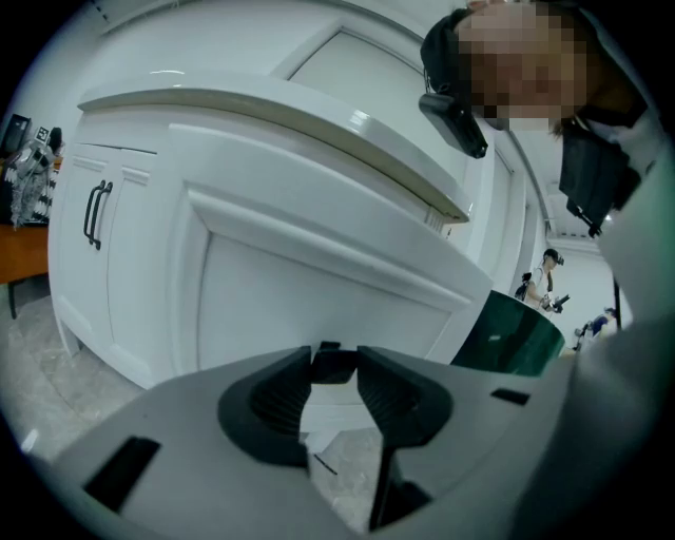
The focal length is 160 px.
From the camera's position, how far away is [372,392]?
8.1 centimetres

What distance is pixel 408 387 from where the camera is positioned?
53mm

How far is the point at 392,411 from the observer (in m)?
0.06

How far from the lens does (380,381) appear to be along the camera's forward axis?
0.07 meters

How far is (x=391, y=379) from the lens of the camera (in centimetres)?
6.4

